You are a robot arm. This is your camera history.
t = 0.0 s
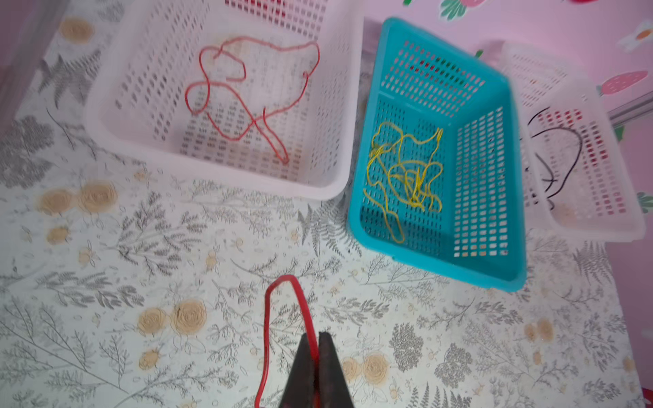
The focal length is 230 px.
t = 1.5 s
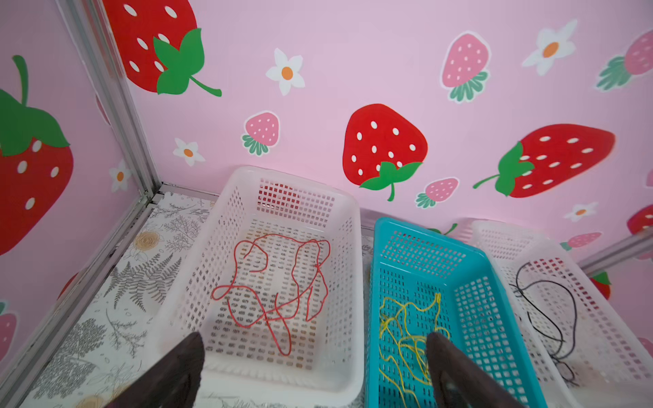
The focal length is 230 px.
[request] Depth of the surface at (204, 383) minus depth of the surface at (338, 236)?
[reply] -25.0 cm
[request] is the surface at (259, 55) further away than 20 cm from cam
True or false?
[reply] True
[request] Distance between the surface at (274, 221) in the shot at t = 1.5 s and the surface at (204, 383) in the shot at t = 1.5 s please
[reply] 31.8 cm
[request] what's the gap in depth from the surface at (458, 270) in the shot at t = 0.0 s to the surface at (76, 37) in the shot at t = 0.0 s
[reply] 4.5 cm
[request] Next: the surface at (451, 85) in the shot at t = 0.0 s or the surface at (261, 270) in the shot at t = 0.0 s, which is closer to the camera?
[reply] The surface at (261, 270) in the shot at t = 0.0 s
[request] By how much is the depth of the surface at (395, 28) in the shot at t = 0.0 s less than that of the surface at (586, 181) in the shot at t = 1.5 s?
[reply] 12.5 cm
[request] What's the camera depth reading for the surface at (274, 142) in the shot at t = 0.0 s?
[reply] 36.0 cm
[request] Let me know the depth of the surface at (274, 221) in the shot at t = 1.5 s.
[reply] 52.4 cm
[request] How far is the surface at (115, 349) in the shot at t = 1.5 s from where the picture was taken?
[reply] 32.9 cm
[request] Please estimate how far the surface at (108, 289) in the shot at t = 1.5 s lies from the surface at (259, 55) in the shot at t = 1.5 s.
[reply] 42.7 cm
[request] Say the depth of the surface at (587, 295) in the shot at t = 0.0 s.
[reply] 47.9 cm
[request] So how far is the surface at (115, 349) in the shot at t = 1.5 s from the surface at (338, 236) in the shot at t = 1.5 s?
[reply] 40.1 cm
